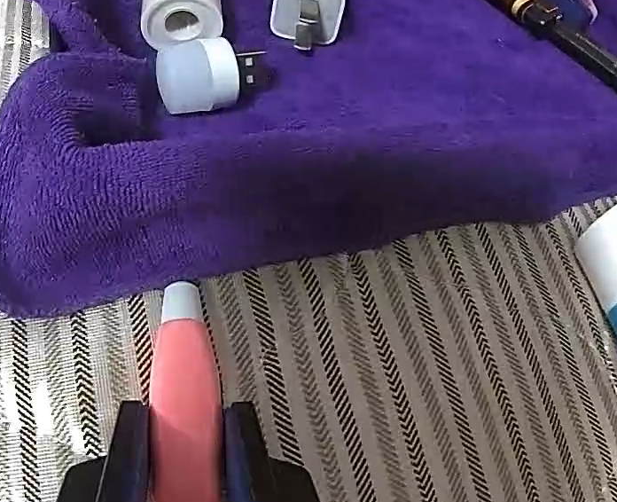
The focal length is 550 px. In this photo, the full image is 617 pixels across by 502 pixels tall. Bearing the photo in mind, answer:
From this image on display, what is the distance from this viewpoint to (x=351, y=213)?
0.483 ft

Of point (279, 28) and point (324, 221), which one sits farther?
point (279, 28)

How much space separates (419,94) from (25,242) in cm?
14.9

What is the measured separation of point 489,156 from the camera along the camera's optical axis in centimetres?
14.8

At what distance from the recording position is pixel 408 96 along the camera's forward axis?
0.647 feet

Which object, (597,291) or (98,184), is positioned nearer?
(98,184)

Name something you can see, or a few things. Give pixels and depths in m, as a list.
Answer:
- pink pen-like stick (184, 419): 0.111 m
- purple towel (370, 161): 0.136 m
- small white USB plug (202, 77): 0.155 m
- long black pen (548, 28): 0.245 m

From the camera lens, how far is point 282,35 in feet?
0.650

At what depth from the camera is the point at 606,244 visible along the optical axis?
0.162 meters

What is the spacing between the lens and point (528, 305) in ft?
0.540

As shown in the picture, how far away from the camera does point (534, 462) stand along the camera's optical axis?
137 mm

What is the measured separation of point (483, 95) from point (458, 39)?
38mm

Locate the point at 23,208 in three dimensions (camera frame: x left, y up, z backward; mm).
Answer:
(68, 11, -118)

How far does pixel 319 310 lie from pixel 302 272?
0.040 feet

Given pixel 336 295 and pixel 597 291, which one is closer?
pixel 336 295

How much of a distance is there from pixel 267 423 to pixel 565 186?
125mm

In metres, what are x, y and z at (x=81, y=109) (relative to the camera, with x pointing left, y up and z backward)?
(0.054, 0.035, -0.121)

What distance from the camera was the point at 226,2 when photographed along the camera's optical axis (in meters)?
0.210
